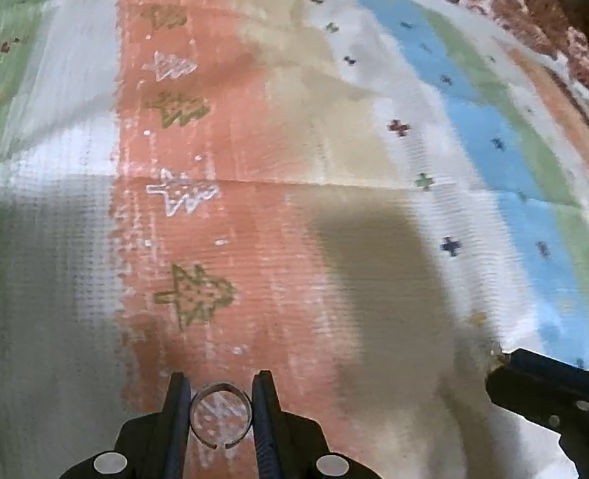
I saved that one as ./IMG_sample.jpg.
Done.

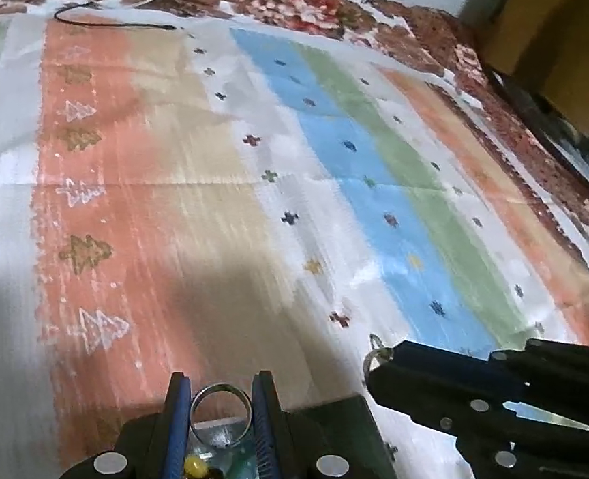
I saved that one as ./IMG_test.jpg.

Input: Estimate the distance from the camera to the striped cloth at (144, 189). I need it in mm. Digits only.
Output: 359
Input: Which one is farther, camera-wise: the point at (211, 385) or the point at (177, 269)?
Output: point at (177, 269)
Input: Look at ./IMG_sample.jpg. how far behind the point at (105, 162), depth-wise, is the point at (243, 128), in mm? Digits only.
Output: 58
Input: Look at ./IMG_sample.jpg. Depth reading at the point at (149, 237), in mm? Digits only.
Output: 222
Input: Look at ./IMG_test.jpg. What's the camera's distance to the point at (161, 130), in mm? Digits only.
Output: 423
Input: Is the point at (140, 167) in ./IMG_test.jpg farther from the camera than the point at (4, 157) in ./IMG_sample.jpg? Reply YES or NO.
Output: YES
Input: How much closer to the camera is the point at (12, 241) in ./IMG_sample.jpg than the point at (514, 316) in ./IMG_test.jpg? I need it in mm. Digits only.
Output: 288
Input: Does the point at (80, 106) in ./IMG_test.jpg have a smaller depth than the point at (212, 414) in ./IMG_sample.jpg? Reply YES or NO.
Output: NO
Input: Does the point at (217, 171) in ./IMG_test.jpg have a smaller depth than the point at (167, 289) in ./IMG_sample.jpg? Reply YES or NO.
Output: NO
